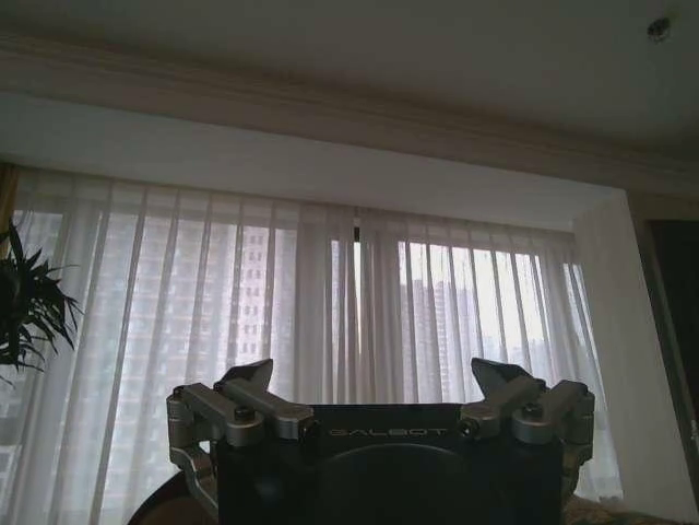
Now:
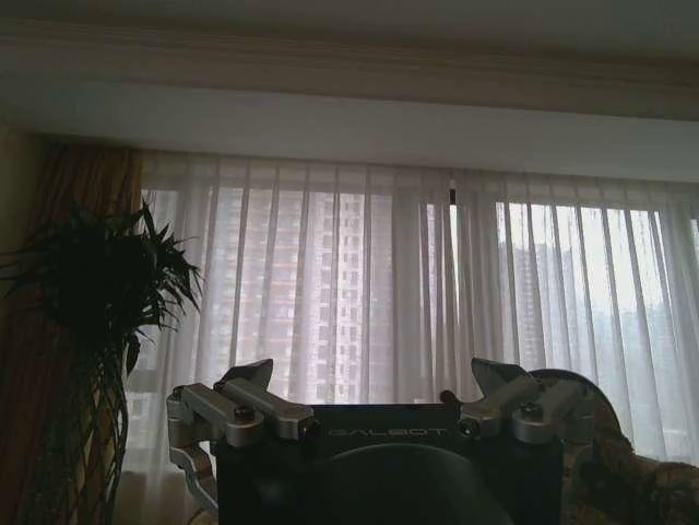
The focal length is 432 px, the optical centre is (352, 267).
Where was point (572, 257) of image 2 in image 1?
[466, 295]
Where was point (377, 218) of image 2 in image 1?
[281, 252]
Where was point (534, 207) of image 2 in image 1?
[432, 247]
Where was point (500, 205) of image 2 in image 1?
[402, 244]
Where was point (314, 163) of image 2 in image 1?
[217, 193]
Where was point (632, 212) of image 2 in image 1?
[517, 255]
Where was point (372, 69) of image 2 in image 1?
[277, 105]
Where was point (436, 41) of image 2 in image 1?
[340, 85]
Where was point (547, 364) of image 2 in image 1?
[443, 398]
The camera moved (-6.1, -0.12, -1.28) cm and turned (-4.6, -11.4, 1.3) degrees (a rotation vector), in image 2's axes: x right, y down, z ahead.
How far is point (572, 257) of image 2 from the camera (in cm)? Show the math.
Same point in image 1: (466, 295)
Lens distortion: small
With the camera's turn undone = (466, 295) rotated by (4.6, 11.4, -1.3) degrees = (564, 257)
Disparity in x = 564 - 572 = -8 px, too small to triangulate
Depth ≈ 280.1 cm
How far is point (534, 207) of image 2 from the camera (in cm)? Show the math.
Same point in image 1: (432, 247)
Lens distortion: small
With the camera's turn undone = (432, 247) rotated by (4.6, 11.4, -1.3) degrees = (526, 207)
Disparity in x = 526 - 534 = -8 px, too small to triangulate
Depth ≈ 286.8 cm
